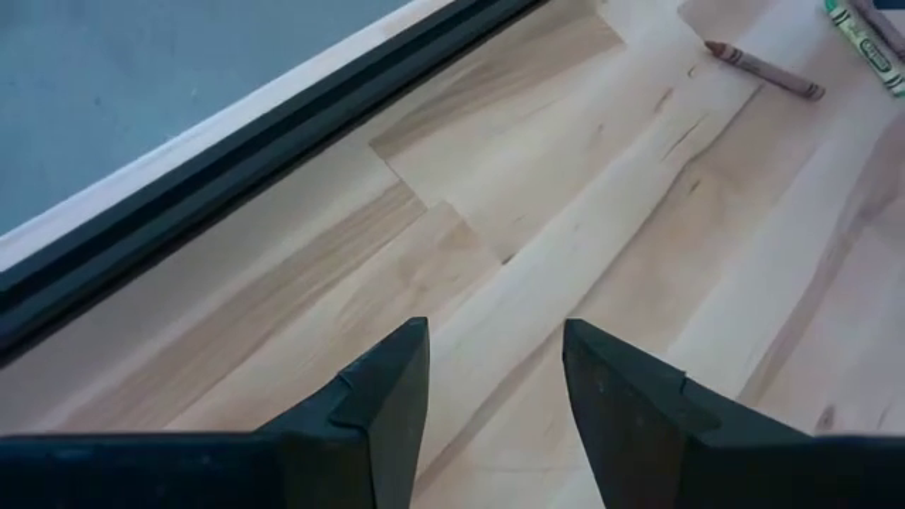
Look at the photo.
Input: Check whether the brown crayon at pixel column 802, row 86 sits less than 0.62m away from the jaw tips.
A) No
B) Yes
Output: B
